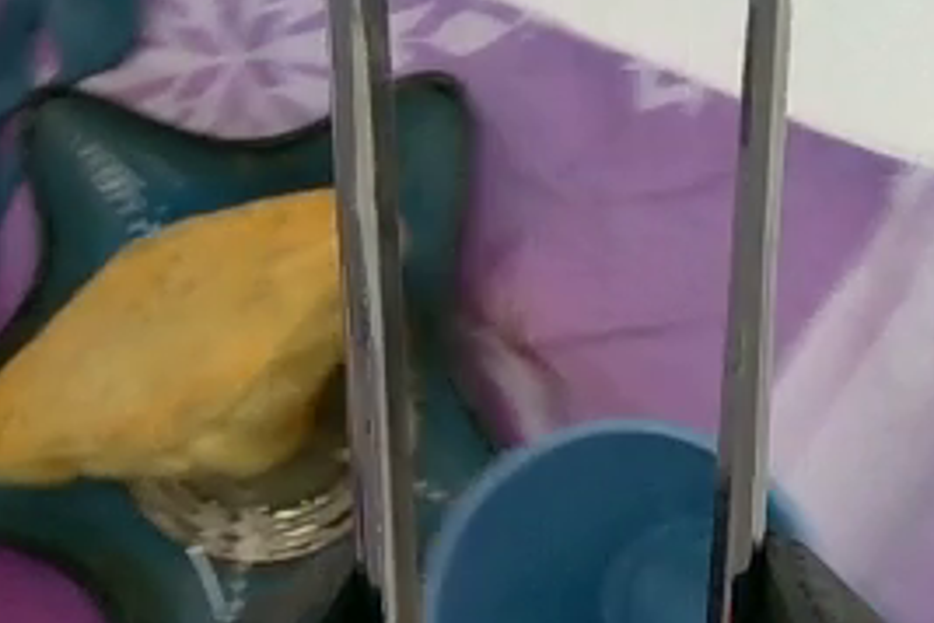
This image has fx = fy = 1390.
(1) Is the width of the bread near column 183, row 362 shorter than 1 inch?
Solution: no
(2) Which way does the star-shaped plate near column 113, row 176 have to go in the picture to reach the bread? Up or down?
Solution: down
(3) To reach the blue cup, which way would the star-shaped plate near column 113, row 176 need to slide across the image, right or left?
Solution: right
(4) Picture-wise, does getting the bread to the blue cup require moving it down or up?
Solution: down
